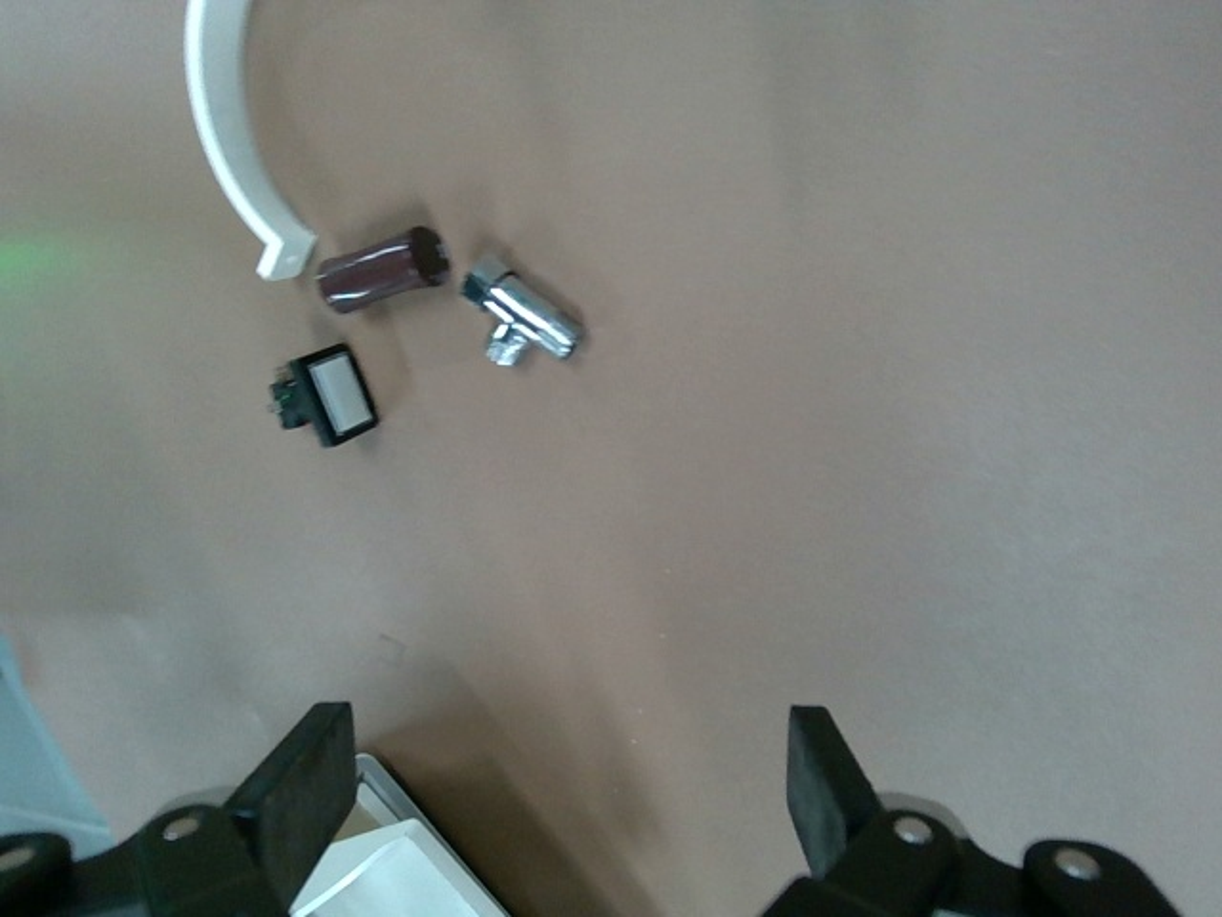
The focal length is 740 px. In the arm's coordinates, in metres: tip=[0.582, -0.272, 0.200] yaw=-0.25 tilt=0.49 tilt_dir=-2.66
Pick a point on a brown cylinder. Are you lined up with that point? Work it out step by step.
Brown cylinder: pixel (377, 268)
Spot straight below the gripper: (756, 433)
Offset right in the picture ≈ -0.177 m
Offset up in the picture ≈ 0.072 m
Picture right, in the arm's axes = (cos(yaw), sin(yaw)) = (cos(-0.25), sin(-0.25)) = (0.969, -0.247)
Picture up, in the arm's axes = (-sin(yaw), cos(yaw)) = (0.247, 0.969)
Move = offset right × picture right + offset up × picture up = -0.177 × (0.969, -0.247) + 0.072 × (0.247, 0.969) = (-0.154, 0.113) m
Goal = tip + move = (0.582, -0.272) + (-0.154, 0.113) = (0.428, -0.159) m
Length of the move = √((-0.154)² + 0.113²) = 0.191 m
Lined up (within 0.02 m)? 0.191 ≥ 0.02, so no
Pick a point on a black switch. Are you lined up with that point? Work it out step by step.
Black switch: pixel (329, 398)
Spot straight below the gripper: (756, 433)
Offset right in the picture ≈ -0.225 m
Offset up in the picture ≈ 0.003 m
Picture right, in the arm's axes = (cos(yaw), sin(yaw)) = (cos(-0.25), sin(-0.25)) = (0.969, -0.247)
Picture up, in the arm's axes = (-sin(yaw), cos(yaw)) = (0.247, 0.969)
Move = offset right × picture right + offset up × picture up = -0.225 × (0.969, -0.247) + 0.003 × (0.247, 0.969) = (-0.217, 0.058) m
Goal = tip + move = (0.582, -0.272) + (-0.217, 0.058) = (0.365, -0.214) m
Length of the move = √((-0.217)² + 0.058²) = 0.225 m
Lined up (within 0.02 m)? 0.225 ≥ 0.02, so no
